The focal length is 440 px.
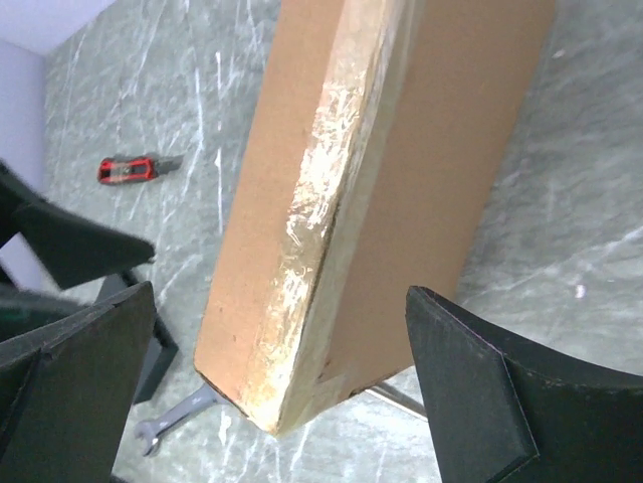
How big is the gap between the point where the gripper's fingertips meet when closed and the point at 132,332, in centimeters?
4.9

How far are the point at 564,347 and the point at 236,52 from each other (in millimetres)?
415

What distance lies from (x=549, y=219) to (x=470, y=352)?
229mm

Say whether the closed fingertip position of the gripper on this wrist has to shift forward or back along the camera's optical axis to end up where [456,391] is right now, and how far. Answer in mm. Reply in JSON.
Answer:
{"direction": "back", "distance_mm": 44}

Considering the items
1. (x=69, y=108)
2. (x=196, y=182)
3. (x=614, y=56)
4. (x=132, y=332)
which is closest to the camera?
(x=132, y=332)

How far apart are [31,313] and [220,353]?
0.094 meters

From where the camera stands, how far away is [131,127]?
60.0 centimetres

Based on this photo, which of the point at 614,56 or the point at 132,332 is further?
the point at 614,56

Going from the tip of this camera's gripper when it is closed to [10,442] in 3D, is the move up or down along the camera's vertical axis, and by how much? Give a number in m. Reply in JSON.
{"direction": "down", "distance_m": 0.017}

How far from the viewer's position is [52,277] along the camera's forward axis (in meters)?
0.299

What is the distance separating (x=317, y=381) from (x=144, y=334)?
88mm

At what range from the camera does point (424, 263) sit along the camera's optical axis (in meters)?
0.257

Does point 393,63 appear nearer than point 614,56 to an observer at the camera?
Yes

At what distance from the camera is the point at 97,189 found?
2.142 feet

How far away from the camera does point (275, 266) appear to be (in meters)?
0.182

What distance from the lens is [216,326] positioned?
20.4 cm

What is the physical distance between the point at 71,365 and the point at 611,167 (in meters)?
0.300

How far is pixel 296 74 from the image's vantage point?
0.586 feet

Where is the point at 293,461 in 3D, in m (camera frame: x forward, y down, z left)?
(0.411, 0.208, 0.027)

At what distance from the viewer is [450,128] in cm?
22.4

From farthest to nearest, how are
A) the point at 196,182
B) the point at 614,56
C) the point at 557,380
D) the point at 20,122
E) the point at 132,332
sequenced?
the point at 20,122 → the point at 196,182 → the point at 614,56 → the point at 132,332 → the point at 557,380

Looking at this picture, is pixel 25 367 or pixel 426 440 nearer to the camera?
pixel 25 367

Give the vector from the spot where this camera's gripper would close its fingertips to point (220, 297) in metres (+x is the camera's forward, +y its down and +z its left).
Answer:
(0.055, 0.008, 0.034)

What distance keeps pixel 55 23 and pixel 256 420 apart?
0.799 metres

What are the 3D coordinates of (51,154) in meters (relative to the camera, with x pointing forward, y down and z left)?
(0.765, -0.159, 0.494)

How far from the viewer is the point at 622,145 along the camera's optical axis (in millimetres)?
268

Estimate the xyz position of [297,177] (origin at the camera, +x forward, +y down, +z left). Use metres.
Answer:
(0.176, -0.026, 0.010)
